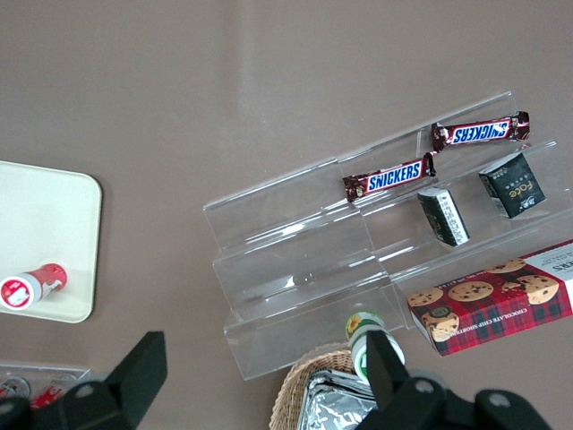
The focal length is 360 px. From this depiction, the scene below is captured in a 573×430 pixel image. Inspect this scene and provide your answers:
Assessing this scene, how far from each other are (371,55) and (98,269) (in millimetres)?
555

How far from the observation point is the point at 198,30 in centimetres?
54.1

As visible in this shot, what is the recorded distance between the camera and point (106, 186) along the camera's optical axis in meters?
0.572

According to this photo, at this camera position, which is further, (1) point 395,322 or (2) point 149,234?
(2) point 149,234

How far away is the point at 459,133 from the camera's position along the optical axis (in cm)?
51.5

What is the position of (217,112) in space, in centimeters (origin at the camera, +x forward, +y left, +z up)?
(55.6, 11.7, 15.7)

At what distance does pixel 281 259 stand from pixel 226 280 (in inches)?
3.65

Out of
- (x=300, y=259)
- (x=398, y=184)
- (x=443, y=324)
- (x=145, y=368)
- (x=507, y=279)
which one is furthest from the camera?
(x=300, y=259)

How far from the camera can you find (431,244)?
0.572 meters

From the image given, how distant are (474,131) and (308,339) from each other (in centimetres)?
37.8

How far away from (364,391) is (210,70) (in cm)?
53.7

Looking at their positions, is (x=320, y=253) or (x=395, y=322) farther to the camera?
(x=320, y=253)

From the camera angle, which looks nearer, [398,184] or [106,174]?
[398,184]

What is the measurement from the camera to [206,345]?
0.605 m

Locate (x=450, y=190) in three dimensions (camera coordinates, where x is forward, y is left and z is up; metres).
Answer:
(0.560, -0.249, 0.035)

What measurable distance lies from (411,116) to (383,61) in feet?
0.310

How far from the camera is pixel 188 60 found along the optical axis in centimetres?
54.7

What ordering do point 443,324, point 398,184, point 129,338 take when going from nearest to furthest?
1. point 443,324
2. point 398,184
3. point 129,338

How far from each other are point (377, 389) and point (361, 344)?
0.229 meters

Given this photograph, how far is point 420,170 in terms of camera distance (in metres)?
0.503

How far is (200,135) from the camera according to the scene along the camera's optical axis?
1.838 feet

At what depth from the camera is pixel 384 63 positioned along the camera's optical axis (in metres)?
0.546

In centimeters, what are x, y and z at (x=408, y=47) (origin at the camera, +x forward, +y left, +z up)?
(54.3, -17.7, 25.0)
